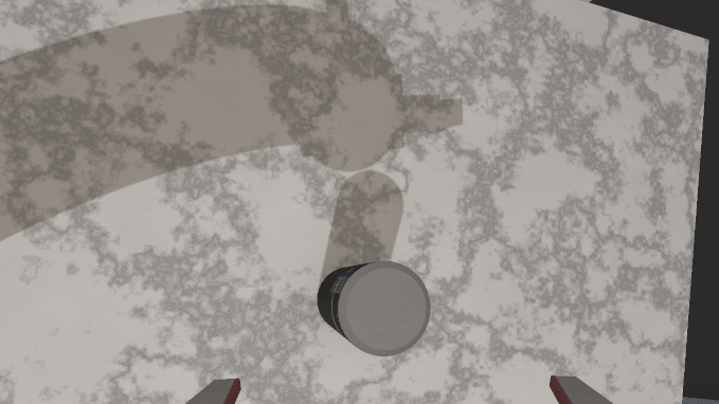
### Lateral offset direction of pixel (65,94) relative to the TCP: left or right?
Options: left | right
left

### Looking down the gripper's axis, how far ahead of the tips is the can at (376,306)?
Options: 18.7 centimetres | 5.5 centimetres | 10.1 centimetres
10.1 centimetres

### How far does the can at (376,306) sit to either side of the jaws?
0.6 centimetres to the left

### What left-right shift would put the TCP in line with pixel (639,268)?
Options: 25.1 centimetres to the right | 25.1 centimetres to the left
25.1 centimetres to the right

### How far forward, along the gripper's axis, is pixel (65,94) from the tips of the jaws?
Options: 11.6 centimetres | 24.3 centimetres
24.3 centimetres

